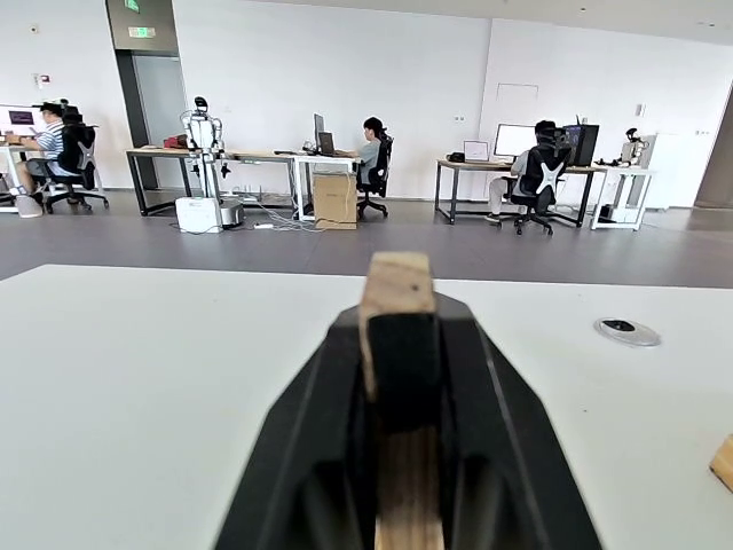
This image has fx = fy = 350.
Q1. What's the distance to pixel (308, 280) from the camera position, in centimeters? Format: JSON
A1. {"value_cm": 42.1}

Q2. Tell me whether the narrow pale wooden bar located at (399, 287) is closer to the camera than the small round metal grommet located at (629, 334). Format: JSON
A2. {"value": true}

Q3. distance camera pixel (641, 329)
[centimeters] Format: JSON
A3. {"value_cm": 34.2}

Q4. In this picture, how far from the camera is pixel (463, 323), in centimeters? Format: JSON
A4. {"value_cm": 7.4}

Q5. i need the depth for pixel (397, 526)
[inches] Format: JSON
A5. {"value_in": 2.9}

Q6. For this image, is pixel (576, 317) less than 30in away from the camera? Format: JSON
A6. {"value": true}

